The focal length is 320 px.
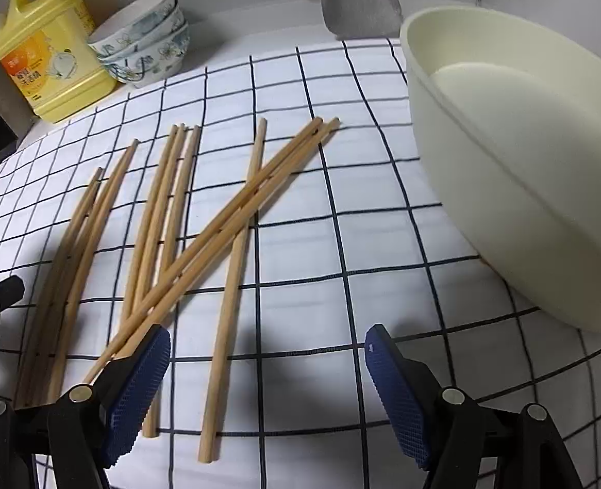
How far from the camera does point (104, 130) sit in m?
0.277

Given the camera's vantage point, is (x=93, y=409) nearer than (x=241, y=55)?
Yes

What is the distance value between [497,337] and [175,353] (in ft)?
0.568

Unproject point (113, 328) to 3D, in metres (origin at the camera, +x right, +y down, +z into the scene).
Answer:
(-0.113, 0.051, 0.164)

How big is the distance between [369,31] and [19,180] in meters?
0.463

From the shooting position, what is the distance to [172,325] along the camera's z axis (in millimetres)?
163

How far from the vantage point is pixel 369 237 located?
17.9 cm

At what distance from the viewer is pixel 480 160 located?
0.112 meters

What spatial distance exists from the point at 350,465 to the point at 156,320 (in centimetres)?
12.7

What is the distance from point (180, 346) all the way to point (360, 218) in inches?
4.96

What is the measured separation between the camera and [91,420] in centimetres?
5.9

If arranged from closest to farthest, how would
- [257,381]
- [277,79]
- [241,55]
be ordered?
[257,381]
[277,79]
[241,55]

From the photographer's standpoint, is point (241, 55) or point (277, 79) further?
point (241, 55)

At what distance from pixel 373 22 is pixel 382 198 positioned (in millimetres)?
255

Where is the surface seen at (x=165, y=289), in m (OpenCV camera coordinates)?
(-0.077, 0.025, 0.169)

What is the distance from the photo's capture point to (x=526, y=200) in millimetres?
98

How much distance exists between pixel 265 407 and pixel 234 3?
1.491 ft

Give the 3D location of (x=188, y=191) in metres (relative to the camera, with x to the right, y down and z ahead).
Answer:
(-0.079, -0.038, 0.214)

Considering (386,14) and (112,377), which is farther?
(386,14)

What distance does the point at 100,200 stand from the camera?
0.219 metres

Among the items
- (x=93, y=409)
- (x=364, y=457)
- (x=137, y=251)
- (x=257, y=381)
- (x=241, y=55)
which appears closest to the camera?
(x=93, y=409)

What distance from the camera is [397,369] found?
8.7 cm

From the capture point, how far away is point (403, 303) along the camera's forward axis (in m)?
0.157
